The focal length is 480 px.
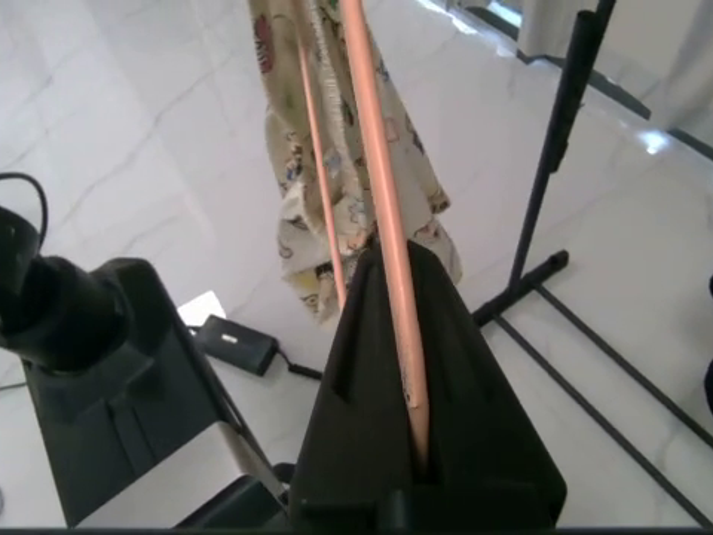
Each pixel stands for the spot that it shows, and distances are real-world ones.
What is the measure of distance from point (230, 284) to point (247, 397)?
33.5cm

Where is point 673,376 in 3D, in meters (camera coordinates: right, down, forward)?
(0.724, 0.249, 1.087)

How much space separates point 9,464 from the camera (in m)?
1.119

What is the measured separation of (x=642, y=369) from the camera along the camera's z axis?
3.618ft

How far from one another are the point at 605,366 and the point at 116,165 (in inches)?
64.50

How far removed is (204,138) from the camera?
1.696m

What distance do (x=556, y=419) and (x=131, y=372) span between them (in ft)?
3.100

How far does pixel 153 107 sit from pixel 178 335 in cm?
164.7

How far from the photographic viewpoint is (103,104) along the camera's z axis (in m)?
1.868

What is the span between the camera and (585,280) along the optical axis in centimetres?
124.5

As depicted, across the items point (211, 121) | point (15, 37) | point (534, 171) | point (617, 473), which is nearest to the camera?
point (617, 473)

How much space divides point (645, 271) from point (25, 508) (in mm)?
1595

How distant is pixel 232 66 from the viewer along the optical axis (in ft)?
6.255

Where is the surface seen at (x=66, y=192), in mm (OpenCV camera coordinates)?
(-997, -259, 1625)

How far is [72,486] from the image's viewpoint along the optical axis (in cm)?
38.8

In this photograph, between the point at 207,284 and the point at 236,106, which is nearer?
the point at 207,284

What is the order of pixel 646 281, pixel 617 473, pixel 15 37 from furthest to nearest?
pixel 15 37, pixel 646 281, pixel 617 473

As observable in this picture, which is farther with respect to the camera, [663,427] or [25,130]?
[25,130]

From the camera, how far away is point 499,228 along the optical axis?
1.368 metres

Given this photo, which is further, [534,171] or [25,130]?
[25,130]

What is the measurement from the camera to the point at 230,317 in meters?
1.300

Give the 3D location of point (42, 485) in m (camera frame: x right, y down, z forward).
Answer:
(-0.722, 0.500, 1.082)

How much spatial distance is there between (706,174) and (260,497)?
154.8 cm
